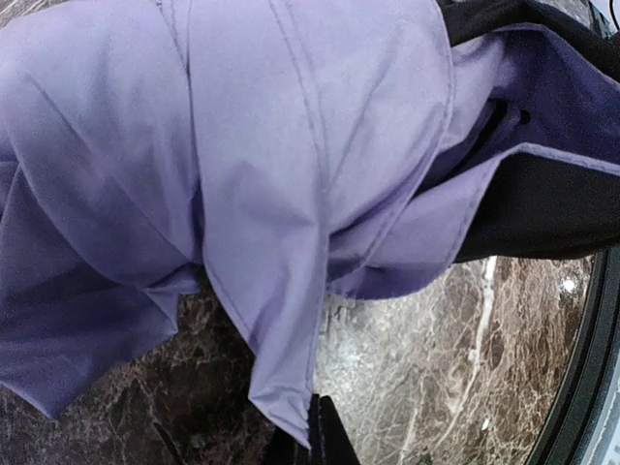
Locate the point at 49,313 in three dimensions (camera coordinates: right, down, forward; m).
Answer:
(-0.048, 0.015, 0.050)

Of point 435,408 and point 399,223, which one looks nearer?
point 399,223

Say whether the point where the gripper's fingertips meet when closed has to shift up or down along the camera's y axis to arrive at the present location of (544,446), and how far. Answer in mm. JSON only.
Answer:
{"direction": "down", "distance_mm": 51}

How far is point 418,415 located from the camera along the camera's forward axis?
10.3cm

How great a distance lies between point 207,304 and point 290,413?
42 millimetres

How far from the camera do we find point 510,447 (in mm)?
107

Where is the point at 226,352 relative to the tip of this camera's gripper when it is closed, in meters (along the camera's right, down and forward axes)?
(-0.026, -0.018, 0.004)

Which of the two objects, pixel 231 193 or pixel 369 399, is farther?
pixel 369 399

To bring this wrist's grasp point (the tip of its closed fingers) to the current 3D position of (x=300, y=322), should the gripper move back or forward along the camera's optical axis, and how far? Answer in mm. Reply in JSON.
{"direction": "back", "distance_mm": 25}

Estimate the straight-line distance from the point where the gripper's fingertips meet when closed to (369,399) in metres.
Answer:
0.022

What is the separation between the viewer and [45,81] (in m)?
0.039

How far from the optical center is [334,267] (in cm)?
7.2

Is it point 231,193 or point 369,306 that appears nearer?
point 231,193

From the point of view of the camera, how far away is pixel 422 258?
0.061m

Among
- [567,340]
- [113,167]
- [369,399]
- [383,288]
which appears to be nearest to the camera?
[113,167]

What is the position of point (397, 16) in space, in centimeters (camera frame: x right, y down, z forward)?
(1.7, -3.9, 4.9)

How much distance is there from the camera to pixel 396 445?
9.9cm

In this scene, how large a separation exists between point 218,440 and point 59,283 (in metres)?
0.070

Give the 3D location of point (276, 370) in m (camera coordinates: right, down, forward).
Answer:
(-0.006, 0.031, 0.072)

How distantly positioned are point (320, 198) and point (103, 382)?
3.51 inches

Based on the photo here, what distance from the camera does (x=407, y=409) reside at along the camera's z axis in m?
0.102

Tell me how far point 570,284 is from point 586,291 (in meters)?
0.019

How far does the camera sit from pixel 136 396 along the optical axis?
8.6cm

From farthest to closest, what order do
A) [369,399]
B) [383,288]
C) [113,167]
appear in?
[369,399]
[383,288]
[113,167]

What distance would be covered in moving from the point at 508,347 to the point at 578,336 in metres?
0.062

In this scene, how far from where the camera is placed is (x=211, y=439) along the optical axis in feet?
0.289

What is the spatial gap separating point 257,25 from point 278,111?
0.052 feet
